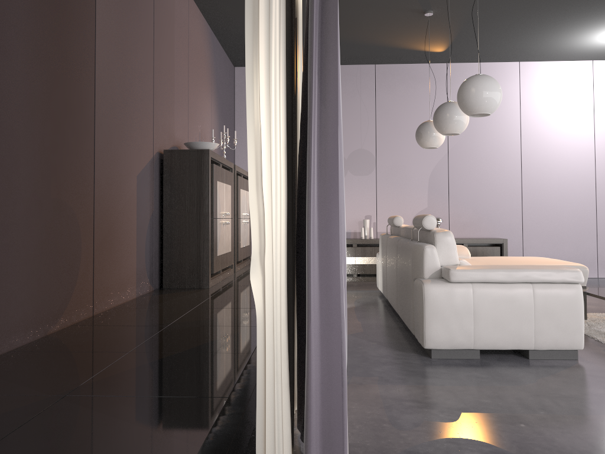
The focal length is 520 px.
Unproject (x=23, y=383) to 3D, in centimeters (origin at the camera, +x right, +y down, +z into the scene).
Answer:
(-91, 60, 170)

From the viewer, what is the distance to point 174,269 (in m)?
4.04

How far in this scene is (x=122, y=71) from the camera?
11.0 feet

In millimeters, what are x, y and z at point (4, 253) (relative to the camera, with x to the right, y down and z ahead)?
(-1205, 213, 2115)

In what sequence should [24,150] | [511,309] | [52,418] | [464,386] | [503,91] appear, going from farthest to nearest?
[503,91]
[511,309]
[464,386]
[24,150]
[52,418]

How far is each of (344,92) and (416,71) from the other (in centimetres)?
104

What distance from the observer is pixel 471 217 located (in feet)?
23.8

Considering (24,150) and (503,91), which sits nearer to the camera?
(24,150)

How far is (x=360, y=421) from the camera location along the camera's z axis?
215 cm

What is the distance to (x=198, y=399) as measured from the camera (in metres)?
1.55

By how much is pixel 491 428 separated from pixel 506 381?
0.66m

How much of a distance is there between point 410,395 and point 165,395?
1311 mm

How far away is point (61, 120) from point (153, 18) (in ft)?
5.60

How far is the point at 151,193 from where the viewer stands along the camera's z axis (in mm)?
3902

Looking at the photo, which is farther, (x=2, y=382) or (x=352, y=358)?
(x=352, y=358)

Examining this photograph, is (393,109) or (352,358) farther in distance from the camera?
(393,109)

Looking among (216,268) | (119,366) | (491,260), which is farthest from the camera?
(491,260)

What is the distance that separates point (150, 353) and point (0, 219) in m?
0.81

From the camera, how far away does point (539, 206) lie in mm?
7215

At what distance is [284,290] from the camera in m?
1.58

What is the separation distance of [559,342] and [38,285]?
2803mm

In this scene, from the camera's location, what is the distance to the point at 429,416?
2200 mm

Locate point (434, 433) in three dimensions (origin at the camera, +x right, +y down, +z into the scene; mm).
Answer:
(511, 899, 2024)
